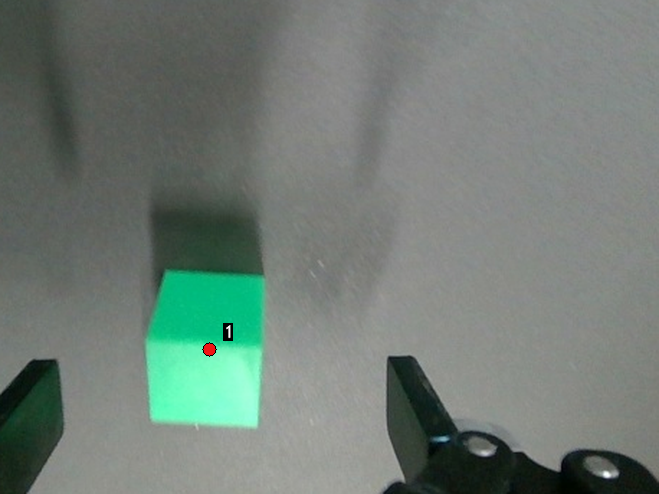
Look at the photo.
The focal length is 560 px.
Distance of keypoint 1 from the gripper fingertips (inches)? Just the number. 0.6
